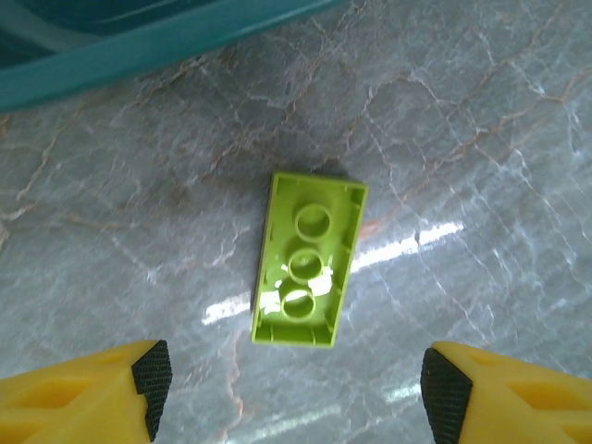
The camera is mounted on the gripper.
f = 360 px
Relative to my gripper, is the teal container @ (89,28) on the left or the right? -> left
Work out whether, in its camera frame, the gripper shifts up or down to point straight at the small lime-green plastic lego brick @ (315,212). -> up
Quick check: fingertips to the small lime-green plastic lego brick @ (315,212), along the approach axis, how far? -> 4.7 cm
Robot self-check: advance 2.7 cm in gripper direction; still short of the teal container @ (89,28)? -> yes
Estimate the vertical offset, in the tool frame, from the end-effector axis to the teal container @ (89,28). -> up by 7.7 cm
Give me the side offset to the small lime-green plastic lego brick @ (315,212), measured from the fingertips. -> right by 0.7 cm
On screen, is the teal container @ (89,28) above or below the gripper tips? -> above
